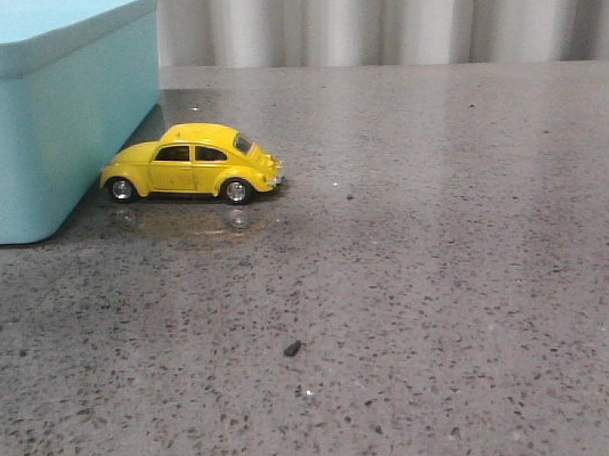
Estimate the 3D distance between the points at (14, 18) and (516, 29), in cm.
58.9
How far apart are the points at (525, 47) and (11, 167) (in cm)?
65.1
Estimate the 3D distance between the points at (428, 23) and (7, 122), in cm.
57.0
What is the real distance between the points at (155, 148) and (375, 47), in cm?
54.2
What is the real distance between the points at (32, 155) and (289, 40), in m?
0.55
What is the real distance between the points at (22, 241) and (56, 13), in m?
0.33
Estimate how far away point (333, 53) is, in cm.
72.1
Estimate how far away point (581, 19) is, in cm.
78.3
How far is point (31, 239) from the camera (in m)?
0.28
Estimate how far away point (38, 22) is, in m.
0.53
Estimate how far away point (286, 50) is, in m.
0.77
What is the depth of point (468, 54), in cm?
79.5
